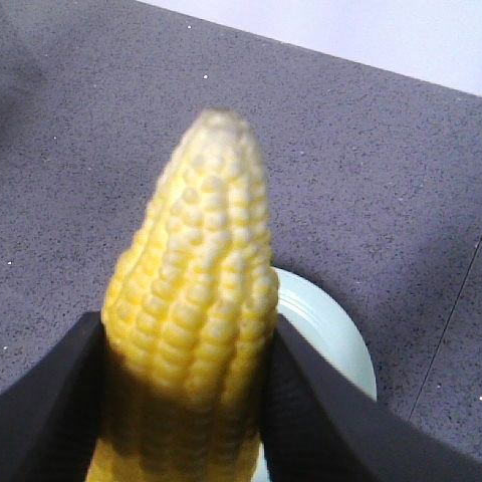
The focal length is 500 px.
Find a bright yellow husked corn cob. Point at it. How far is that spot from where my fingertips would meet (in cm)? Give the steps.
Where the fingertips would meet: at (186, 347), depth ~ 12.0 cm
Bright yellow husked corn cob: at (189, 313), depth ~ 9.9 cm
Forward = object depth - fingertip depth = 9.9 - 12.0 = -2.1 cm
Right of the fingertips ~ 0.1 cm
Down from the fingertips ~ -1.2 cm
Total distance = sqrt(forward**2 + right**2 + down**2) = sqrt((-2.1)**2 + 0.1**2 + (-1.2)**2) = 2.4 cm
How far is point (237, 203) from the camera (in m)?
0.097
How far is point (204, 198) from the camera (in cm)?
9.6
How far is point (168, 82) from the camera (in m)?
0.604
